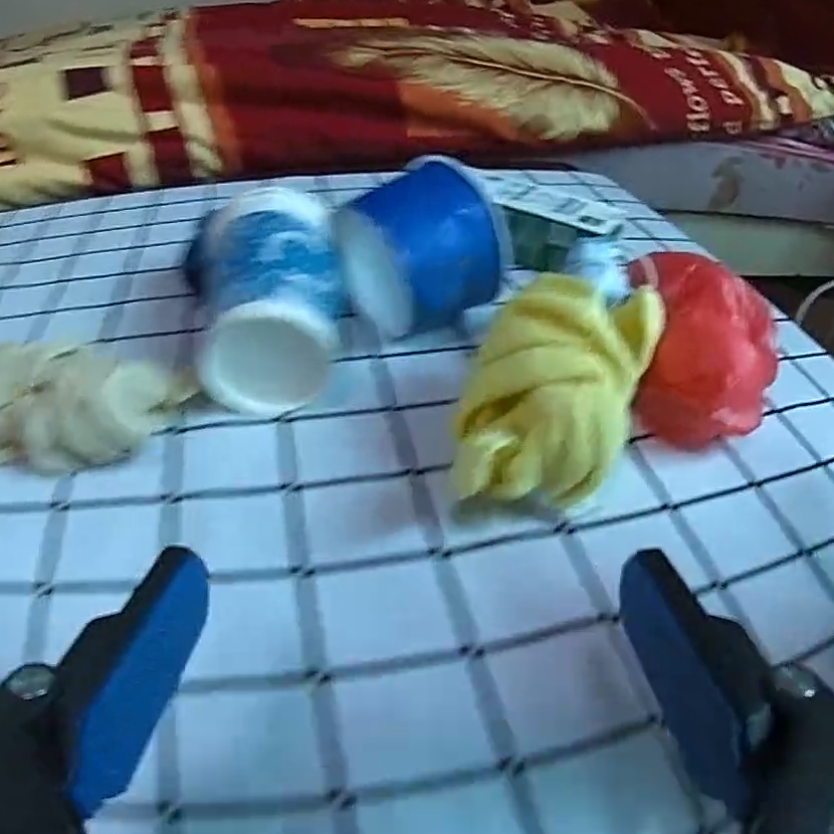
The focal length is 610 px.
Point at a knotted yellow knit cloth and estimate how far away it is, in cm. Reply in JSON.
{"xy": [540, 416], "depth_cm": 19.4}
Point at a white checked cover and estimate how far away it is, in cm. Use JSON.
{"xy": [412, 784], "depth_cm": 13.6}
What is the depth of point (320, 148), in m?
0.523
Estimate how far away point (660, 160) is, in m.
0.645
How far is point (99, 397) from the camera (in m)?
0.203
